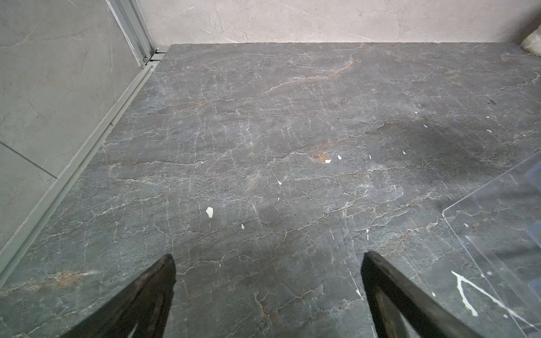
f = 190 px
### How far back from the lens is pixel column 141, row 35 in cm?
~37.4 cm

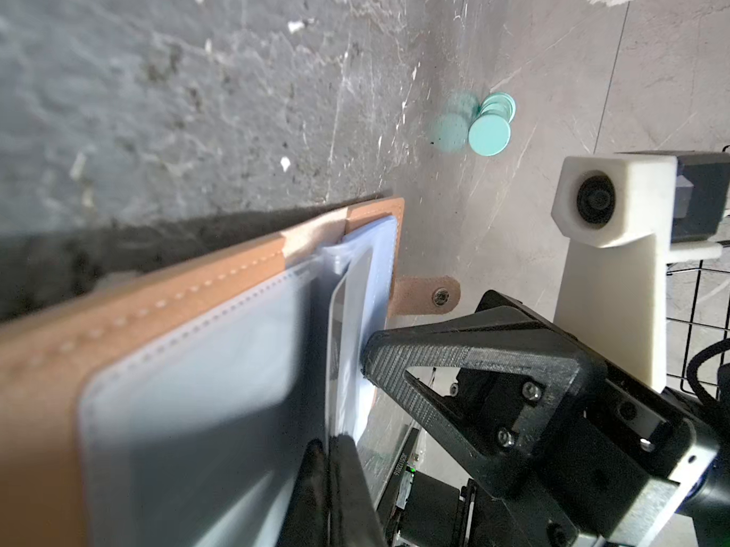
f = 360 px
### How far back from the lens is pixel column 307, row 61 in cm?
~7.8 cm

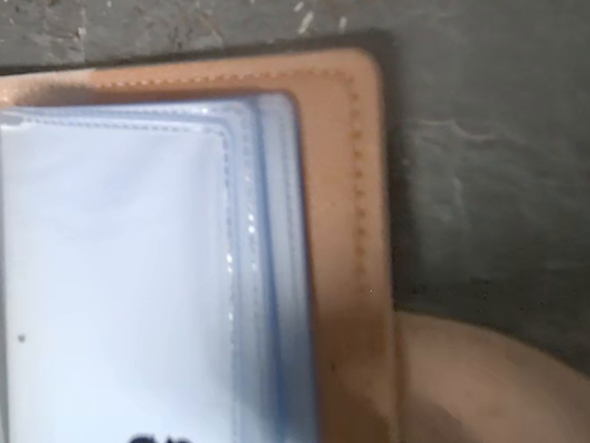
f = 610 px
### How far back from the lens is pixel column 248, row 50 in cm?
~10.9 cm

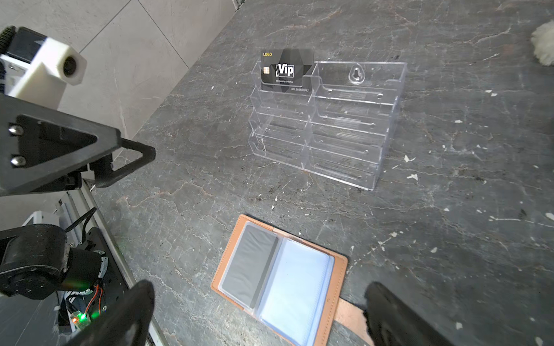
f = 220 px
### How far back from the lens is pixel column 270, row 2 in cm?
~59.5 cm

